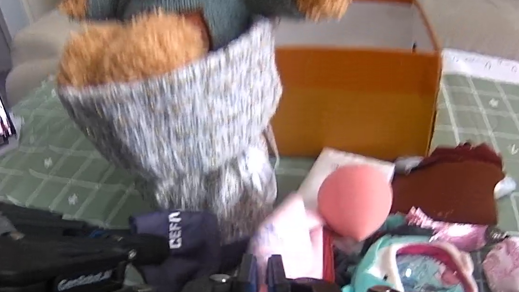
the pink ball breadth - 5.1 centimetres
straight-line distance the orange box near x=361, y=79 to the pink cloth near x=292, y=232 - 13.7 centimetres
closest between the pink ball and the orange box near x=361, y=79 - The pink ball
